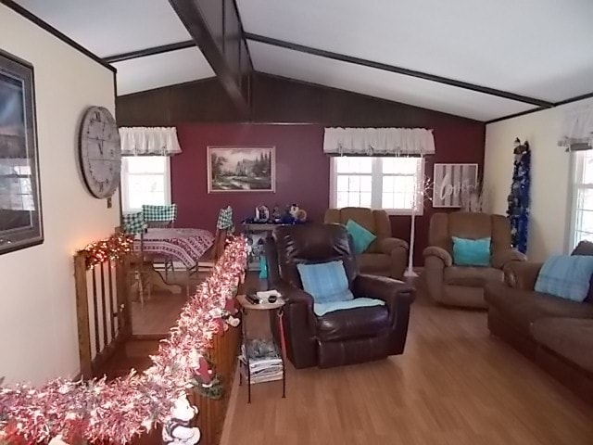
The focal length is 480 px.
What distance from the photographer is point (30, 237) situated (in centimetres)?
272

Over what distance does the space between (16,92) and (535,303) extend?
3.81 metres

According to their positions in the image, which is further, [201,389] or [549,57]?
[549,57]

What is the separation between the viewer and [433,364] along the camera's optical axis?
3.72m

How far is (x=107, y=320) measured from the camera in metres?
3.95

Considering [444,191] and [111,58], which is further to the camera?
[444,191]

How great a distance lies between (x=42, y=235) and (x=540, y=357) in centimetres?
353

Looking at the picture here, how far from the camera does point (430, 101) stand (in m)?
6.41

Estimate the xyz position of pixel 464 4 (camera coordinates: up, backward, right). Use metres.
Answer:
(1.41, -3.08, 1.09)

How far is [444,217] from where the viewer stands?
570 centimetres

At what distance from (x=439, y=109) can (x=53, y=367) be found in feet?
19.0

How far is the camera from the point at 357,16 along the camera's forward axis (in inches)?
145

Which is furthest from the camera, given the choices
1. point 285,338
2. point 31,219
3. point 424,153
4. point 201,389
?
point 424,153

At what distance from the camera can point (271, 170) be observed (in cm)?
713

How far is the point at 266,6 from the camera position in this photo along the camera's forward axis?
3.90 meters

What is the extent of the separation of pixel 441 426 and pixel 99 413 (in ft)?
6.62

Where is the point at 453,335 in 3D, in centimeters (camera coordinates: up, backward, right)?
(-104, -439, 145)

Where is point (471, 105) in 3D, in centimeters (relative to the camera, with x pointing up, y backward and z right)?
(151, -614, 225)

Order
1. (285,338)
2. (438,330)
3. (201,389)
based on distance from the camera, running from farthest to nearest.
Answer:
(438,330) → (285,338) → (201,389)

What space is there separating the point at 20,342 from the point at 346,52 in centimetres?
378

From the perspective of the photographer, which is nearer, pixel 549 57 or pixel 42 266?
pixel 42 266

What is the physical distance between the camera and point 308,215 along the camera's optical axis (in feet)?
23.7

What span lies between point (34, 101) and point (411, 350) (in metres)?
3.32
